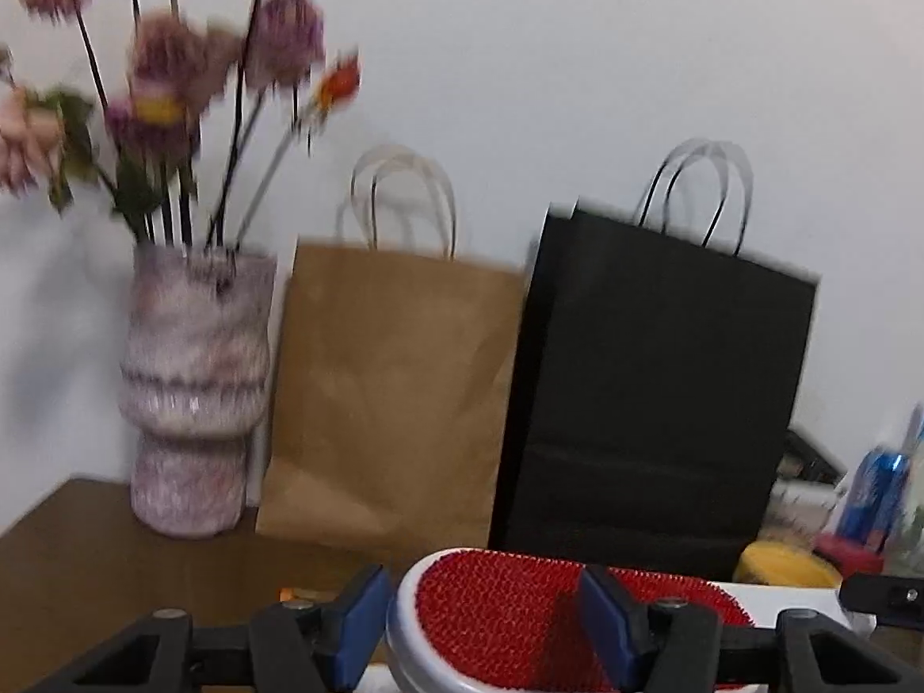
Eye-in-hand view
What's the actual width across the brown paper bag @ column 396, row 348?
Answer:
8.1 in
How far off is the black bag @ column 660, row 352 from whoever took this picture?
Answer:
18.9 in
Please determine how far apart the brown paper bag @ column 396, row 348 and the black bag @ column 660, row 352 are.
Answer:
8.8 in
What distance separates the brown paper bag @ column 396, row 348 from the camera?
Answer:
19.5 in
